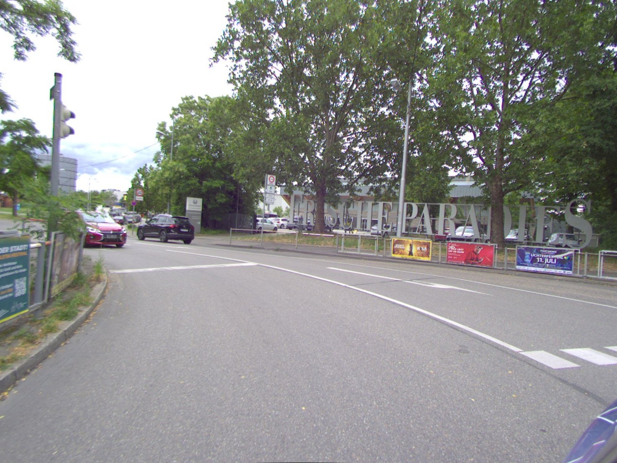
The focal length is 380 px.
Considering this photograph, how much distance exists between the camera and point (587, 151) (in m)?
14.3

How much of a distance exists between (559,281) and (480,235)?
39.6 feet

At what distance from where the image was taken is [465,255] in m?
16.3

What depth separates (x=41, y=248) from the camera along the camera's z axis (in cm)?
472

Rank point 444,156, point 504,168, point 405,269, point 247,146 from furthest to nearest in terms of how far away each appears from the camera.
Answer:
point 247,146, point 504,168, point 444,156, point 405,269

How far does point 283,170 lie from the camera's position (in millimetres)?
23485

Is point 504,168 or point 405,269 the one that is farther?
point 504,168

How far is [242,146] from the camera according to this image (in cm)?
2571

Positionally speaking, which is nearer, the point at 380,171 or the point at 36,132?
the point at 380,171

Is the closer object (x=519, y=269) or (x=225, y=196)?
(x=519, y=269)

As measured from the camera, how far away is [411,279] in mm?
9872

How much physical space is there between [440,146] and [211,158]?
75.3 ft

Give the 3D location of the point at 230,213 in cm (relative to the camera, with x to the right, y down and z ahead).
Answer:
(-837, -185, 4055)

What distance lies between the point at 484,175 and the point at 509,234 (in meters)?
3.95

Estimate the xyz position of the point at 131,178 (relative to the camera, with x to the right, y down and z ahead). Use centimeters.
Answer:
(-2099, -606, 4485)

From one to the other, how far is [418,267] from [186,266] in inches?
310

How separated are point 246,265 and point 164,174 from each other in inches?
966

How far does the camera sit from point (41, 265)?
15.5ft

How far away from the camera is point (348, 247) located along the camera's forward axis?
21.9 m

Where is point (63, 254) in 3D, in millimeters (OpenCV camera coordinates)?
(-3634, 321, 5627)

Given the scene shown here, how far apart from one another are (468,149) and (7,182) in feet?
182

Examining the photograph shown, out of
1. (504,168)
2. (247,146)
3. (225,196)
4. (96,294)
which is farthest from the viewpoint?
(225,196)

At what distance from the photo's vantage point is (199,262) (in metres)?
11.5
